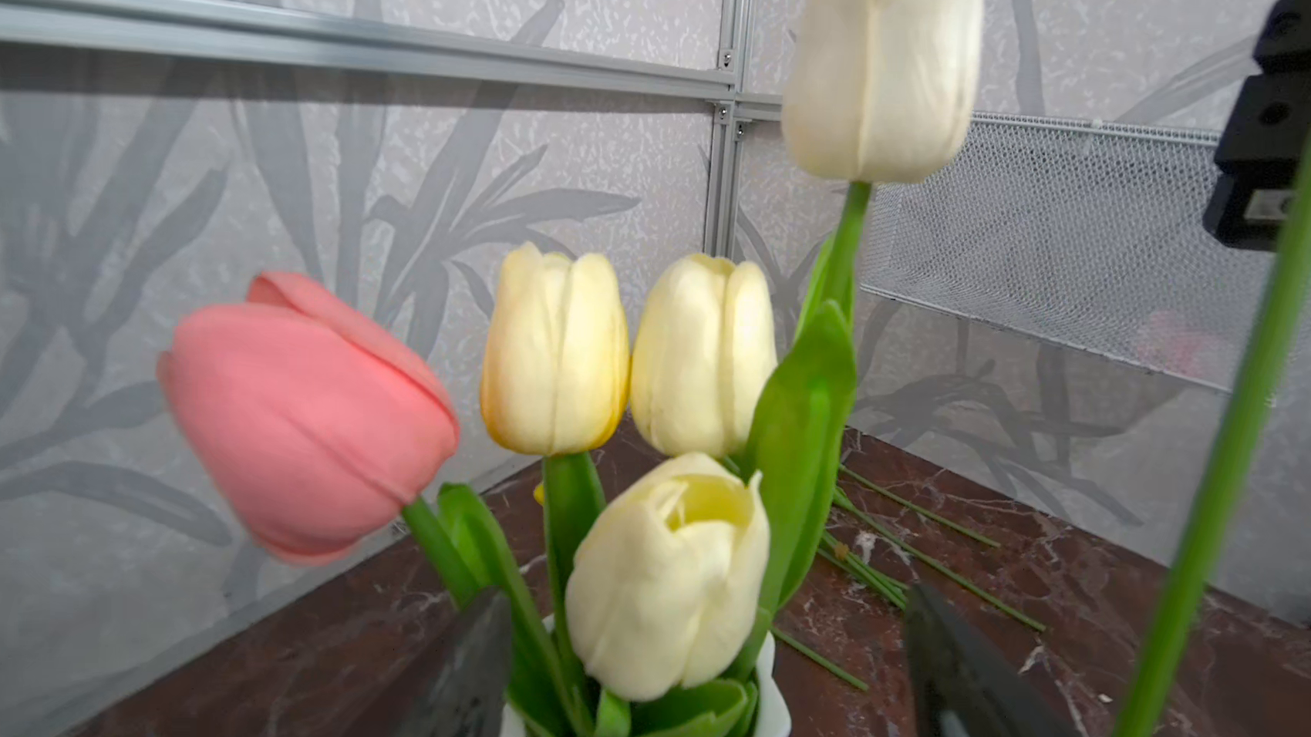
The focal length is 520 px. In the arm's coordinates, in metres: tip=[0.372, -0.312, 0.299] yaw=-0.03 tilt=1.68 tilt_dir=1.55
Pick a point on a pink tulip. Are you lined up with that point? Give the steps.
Pink tulip: at (305, 410)
Spot straight below the gripper: (702, 618)
Offset right in the image ≈ -0.066 m
Offset up in the image ≈ 0.003 m
Image right, in the arm's axes = (cos(yaw), sin(yaw)) = (cos(-0.03), sin(-0.03)) = (1.000, -0.030)
Image up, in the arm's axes = (-sin(yaw), cos(yaw)) = (0.030, 1.000)
Move = offset right · image right + offset up · image up = -0.066 · (1.000, -0.030) + 0.003 · (0.030, 1.000) = (-0.066, 0.005) m
New position = tip + move = (0.372, -0.312) + (-0.066, 0.005) = (0.306, -0.307) m
Length of the move = √((-0.066)² + 0.005²) = 0.066 m
Lined up (within 0.02 m)? 0.066 ≥ 0.02, so no
